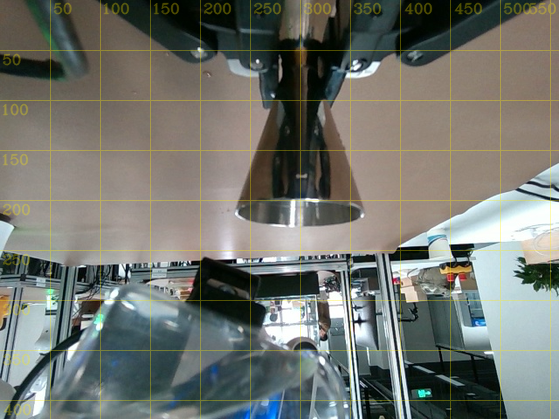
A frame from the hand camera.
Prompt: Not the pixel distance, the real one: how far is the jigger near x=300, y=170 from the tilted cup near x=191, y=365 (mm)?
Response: 117 millimeters

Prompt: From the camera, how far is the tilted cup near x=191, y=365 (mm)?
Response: 163 millimeters

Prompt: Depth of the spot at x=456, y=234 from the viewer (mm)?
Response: 1079 millimeters

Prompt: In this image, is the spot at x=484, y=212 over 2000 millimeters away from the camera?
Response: No

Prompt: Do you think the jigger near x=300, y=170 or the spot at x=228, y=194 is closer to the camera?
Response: The jigger near x=300, y=170

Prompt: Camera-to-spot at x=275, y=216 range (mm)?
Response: 136 millimeters

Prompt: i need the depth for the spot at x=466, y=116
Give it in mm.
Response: 374 millimeters

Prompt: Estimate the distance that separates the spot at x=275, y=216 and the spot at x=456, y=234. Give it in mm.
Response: 1108 millimeters

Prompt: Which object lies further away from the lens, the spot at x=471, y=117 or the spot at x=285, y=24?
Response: The spot at x=471, y=117

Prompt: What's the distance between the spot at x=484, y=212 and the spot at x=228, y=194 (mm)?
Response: 635 millimeters

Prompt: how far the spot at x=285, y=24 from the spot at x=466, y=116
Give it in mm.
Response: 326 millimeters

